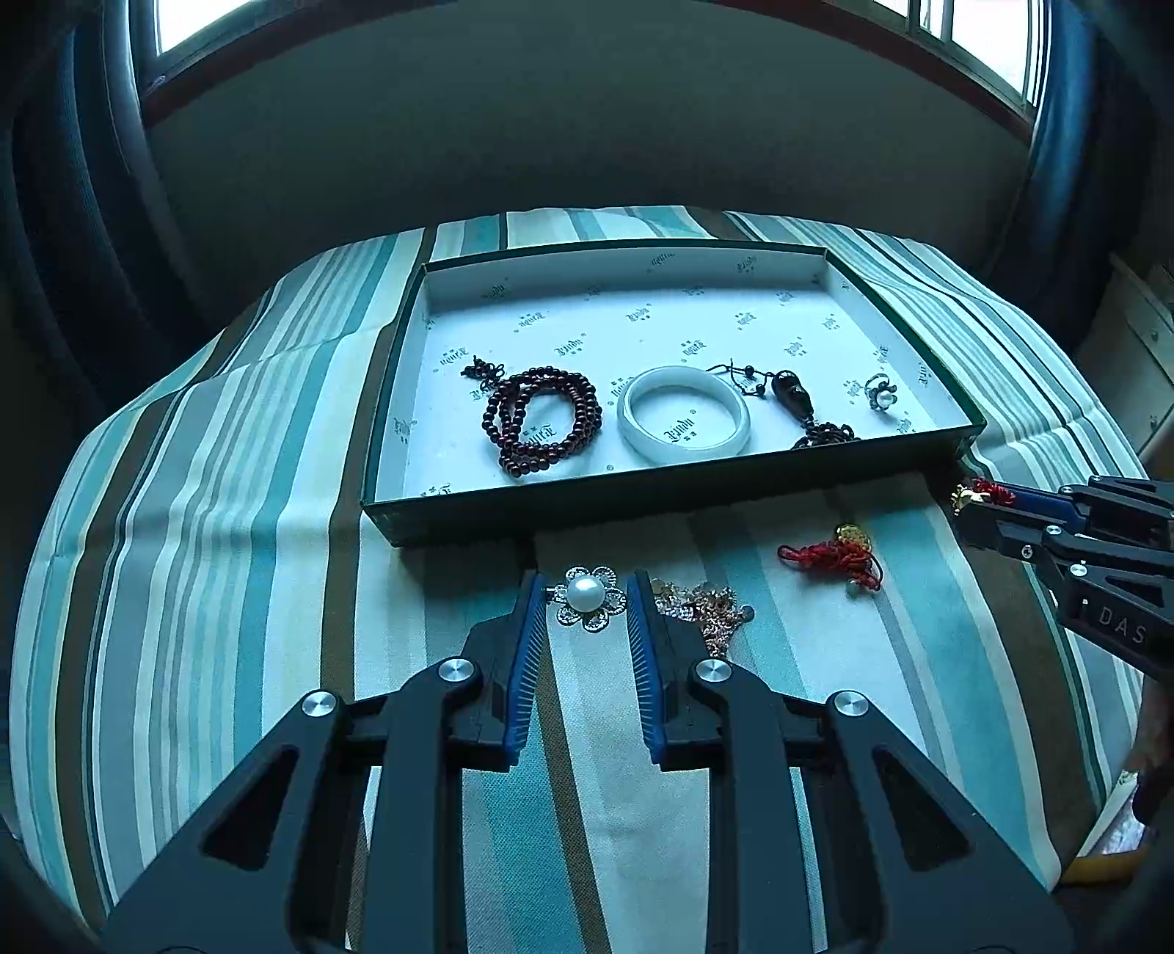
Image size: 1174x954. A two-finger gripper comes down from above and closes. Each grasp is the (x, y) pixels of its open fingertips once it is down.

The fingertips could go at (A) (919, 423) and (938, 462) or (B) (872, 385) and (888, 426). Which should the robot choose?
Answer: B

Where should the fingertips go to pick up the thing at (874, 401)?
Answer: [[853, 400], [903, 409]]

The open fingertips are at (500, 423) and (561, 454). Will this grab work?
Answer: No

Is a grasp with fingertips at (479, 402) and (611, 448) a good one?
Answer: Yes

